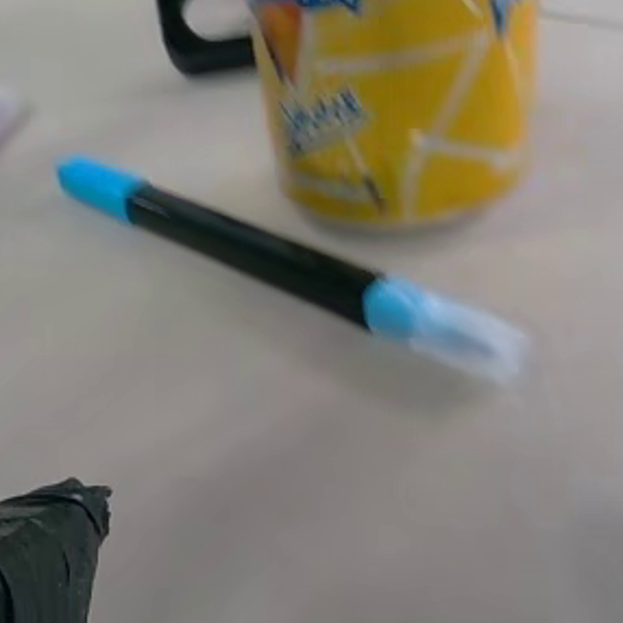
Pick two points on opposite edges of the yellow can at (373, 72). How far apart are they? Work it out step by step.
Actual size ≈ 6.0 cm
Opposite edges: (260, 72), (534, 72)
Apparent size = 534 - 260 = 274 px
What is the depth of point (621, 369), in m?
0.156
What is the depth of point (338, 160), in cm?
18.9
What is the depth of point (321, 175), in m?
0.195
